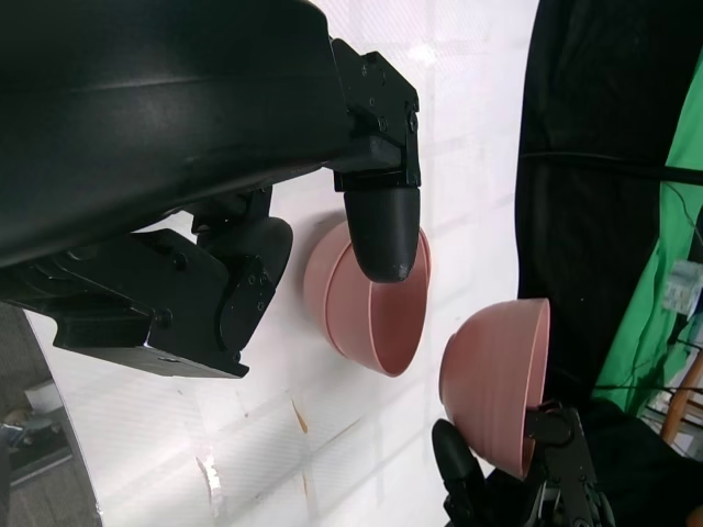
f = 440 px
What is the distance between the camera and the held bowl @ (501, 378)?
Answer: ~24.8 centimeters
If you measured from the camera, would the point at (303, 334) or the point at (520, 378) be closer?
Answer: The point at (520, 378)
What's the distance from my viewpoint to the point at (525, 421)?
Answer: ~24.7 centimeters
ok so the point at (336, 346) and the point at (592, 137), which one is further away from the camera in this shot
Answer: The point at (592, 137)
depth check: the point at (565, 22) vs the point at (549, 471), which is farther
Answer: The point at (565, 22)
In three-dimensional space, how far apart are the point at (336, 346) and the held bowl @ (501, 378)?
Answer: ~12.4 centimeters
